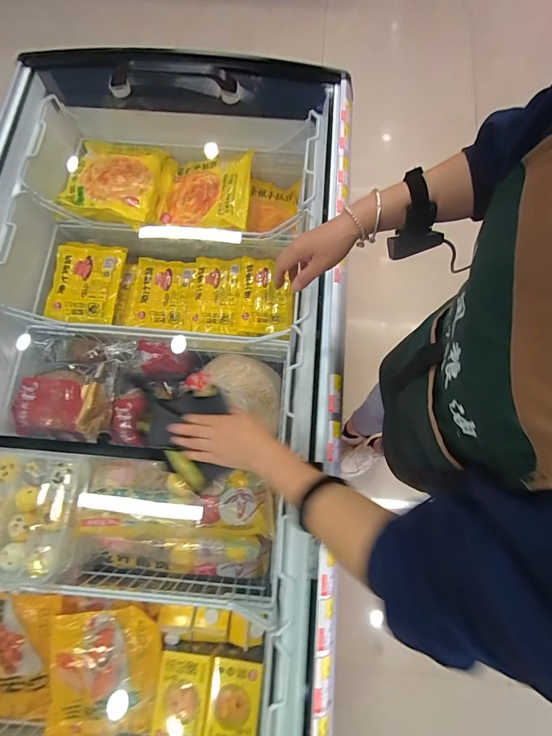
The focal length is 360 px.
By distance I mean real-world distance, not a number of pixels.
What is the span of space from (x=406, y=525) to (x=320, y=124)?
2.888ft

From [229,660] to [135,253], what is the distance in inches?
39.32

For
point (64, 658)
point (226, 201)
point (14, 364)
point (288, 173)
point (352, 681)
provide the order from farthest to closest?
point (352, 681)
point (288, 173)
point (226, 201)
point (14, 364)
point (64, 658)

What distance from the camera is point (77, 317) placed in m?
0.86

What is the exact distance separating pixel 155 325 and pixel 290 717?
812 millimetres

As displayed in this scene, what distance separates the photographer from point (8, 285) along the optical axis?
0.89 meters

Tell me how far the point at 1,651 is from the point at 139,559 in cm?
28.5

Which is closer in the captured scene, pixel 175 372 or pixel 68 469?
pixel 68 469

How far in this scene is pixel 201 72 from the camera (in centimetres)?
77.0

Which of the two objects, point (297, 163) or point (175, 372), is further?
point (297, 163)

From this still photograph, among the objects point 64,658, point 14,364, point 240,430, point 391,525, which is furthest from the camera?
point 14,364

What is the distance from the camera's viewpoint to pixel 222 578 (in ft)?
2.56

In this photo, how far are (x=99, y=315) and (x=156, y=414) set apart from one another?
1.357 ft

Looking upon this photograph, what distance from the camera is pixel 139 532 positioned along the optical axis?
2.361 feet

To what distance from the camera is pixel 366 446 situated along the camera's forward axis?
4.285ft

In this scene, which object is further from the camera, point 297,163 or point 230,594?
point 297,163

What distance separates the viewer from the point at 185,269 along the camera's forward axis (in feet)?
3.15

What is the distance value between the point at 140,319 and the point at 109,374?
162 mm

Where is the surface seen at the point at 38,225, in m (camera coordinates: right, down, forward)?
(-0.564, -0.338, 0.844)

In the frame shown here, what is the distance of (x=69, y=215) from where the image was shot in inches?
34.36

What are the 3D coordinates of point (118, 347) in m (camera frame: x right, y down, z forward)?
(-0.374, -0.049, 0.843)

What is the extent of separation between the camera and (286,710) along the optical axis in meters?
0.55

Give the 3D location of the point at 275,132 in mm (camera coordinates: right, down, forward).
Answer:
(-2, -609, 922)
